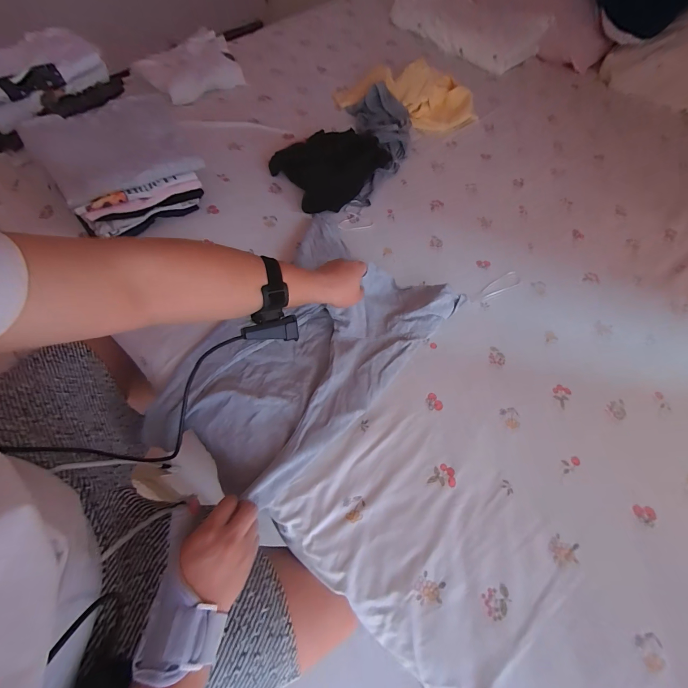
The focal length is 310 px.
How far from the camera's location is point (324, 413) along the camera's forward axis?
0.45 meters

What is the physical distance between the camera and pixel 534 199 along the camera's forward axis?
732 millimetres

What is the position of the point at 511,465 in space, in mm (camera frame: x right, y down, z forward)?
(234, 169, 436)

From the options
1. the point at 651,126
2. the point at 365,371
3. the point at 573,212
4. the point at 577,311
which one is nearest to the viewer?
the point at 365,371

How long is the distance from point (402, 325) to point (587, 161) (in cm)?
72.4

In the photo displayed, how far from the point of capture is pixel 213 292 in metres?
0.35

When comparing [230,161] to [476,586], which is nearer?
[476,586]

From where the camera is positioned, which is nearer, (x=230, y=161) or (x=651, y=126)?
(x=230, y=161)

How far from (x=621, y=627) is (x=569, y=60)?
145.4cm

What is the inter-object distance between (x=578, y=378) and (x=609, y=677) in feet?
1.18

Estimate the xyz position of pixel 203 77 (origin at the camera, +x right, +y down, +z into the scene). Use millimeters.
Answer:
(-367, -694, 816)

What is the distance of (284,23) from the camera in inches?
39.65

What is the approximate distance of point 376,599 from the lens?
370 millimetres

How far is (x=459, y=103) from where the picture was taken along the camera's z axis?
852 millimetres

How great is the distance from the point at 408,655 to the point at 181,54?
1294mm

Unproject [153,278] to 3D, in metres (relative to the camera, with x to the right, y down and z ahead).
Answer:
(-0.187, -0.065, 0.308)

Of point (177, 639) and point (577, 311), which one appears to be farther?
point (577, 311)

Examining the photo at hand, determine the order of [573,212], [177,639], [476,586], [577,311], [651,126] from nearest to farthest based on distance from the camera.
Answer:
[177,639] → [476,586] → [577,311] → [573,212] → [651,126]

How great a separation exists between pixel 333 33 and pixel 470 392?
120.2cm

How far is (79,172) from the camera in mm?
512

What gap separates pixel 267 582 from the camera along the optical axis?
0.41 m

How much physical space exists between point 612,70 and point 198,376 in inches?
57.64

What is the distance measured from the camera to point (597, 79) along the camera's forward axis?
0.98 metres
